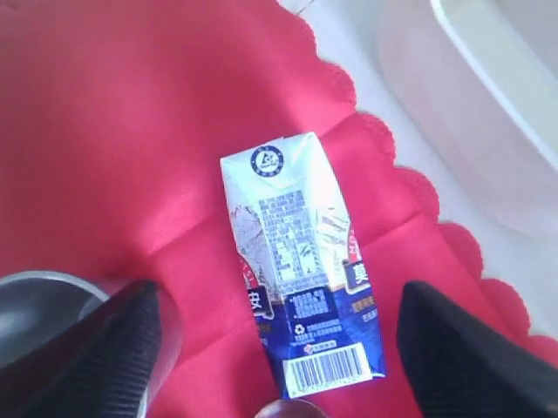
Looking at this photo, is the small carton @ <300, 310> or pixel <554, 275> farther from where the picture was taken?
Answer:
It's pixel <554, 275>.
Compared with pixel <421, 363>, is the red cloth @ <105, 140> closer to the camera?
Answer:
No.
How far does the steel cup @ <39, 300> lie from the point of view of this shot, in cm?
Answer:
Approximately 19.7cm.
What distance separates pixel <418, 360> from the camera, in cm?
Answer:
It's 10.6cm away.
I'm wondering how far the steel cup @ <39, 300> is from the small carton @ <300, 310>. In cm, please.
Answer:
About 12.0cm, straight-line.
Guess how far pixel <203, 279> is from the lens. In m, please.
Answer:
Maybe 0.216m.
